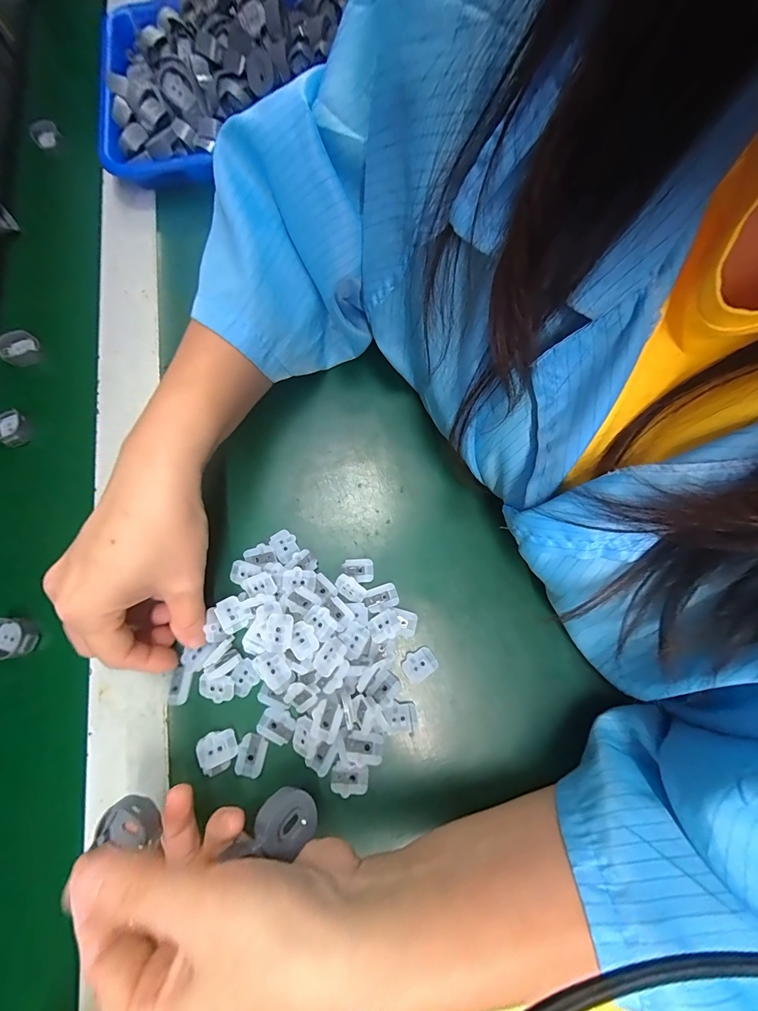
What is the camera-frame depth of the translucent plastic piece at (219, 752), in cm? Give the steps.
Edge pixels: (214, 731), (214, 776)
Physical span across the line of sight ~ 2.7 cm
Apparent span = 776 - 731 = 45 px
Focal length ~ 370 px
Distance = focal length * physical span / apparent span = 370 * 2.7 / 45 = 22.2 cm
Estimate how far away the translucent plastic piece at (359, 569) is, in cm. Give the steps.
Edge pixels: (341, 571), (374, 571)
Physical span across the line of sight ~ 2.2 cm
Apparent span = 374 - 341 = 33 px
Distance = focal length * physical span / apparent span = 370 * 2.2 / 33 = 24.7 cm
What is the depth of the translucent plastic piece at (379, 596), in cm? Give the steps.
Edge pixels: (364, 605), (397, 592)
Physical span across the line of sight ~ 2.3 cm
Apparent span = sqrt((397 - 364)**2 + (605 - 592)**2) = 35 px
Distance = focal length * physical span / apparent span = 370 * 2.3 / 35 = 24.3 cm
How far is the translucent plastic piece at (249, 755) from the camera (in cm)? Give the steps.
Edge pixels: (256, 733), (245, 777)
Physical span across the line of sight ~ 2.7 cm
Apparent span = sqrt((256 - 245)**2 + (777 - 733)**2) = 45 px
Distance = focal length * physical span / apparent span = 370 * 2.7 / 45 = 22.2 cm
